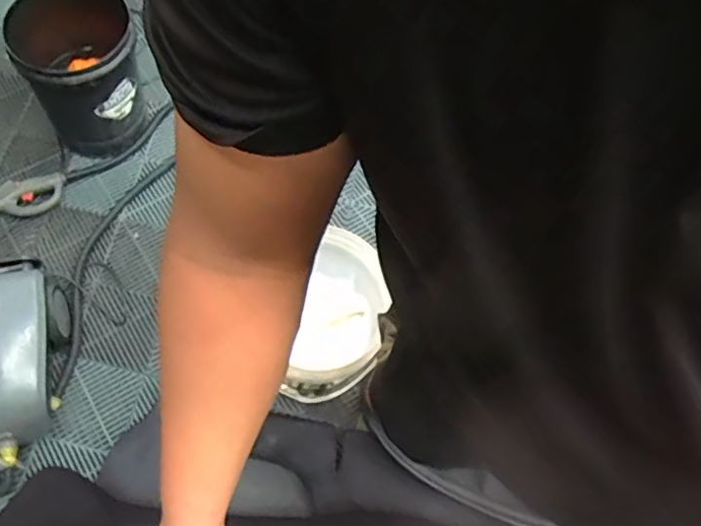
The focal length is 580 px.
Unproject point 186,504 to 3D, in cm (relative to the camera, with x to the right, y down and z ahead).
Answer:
(-12.5, 18.3, 41.6)

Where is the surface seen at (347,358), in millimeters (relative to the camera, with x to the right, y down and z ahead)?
(-15, 212, 1295)

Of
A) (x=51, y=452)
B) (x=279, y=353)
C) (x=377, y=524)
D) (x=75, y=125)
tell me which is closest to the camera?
(x=279, y=353)

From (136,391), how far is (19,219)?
619 mm

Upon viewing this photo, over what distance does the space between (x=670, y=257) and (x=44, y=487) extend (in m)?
0.96

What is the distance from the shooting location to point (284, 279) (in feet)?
1.27

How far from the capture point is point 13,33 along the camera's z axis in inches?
53.83

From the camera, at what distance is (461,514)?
1.13 metres

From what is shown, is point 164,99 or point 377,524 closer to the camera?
point 377,524

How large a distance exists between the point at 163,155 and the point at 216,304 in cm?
138.5

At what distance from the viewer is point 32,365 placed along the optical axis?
1172 mm

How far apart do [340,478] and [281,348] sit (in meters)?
0.87

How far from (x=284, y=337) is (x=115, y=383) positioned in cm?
110.4

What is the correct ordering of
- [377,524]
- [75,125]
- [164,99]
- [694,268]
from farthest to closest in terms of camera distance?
1. [164,99]
2. [75,125]
3. [377,524]
4. [694,268]

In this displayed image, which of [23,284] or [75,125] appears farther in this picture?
[75,125]

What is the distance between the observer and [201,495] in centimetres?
41.5

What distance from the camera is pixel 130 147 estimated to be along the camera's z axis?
5.389ft

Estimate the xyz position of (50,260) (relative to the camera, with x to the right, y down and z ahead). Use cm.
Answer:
(-80.9, -0.8, 144.6)

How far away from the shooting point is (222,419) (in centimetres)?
39.9

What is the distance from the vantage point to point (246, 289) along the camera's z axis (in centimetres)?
37.7

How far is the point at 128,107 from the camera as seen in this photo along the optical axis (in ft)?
5.08

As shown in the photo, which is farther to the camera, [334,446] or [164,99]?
[164,99]

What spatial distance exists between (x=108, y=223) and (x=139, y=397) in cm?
50.6
